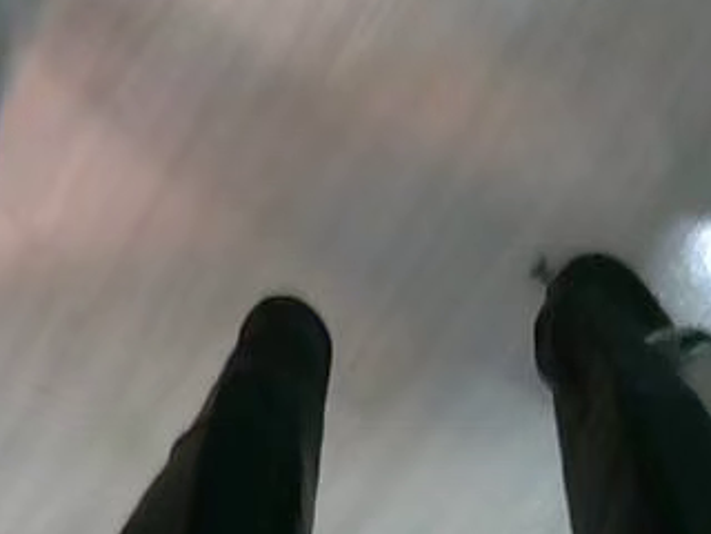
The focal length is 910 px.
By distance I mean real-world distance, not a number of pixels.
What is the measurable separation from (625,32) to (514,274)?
16.9 centimetres

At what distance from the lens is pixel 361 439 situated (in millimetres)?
613

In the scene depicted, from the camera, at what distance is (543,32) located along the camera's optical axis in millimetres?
563

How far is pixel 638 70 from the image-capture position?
0.564 meters

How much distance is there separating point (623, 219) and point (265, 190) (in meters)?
0.233

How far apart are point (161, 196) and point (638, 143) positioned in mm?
314

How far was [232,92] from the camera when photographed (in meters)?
0.592

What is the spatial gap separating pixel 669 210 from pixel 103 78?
1.250 ft

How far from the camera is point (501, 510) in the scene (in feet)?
2.002

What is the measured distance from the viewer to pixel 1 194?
622mm

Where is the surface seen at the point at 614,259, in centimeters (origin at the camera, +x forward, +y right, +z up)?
(58.0, 16.5, 0.5)

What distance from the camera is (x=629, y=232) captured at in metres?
0.583

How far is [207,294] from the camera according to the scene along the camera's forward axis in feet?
2.010

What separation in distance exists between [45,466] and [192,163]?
0.237m

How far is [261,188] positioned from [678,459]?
539 millimetres

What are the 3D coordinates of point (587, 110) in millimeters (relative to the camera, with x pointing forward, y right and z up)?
(570, 147, 99)

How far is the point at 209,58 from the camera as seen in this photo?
59.1 centimetres

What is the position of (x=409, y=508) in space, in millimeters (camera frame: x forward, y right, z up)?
(617, 36, -159)
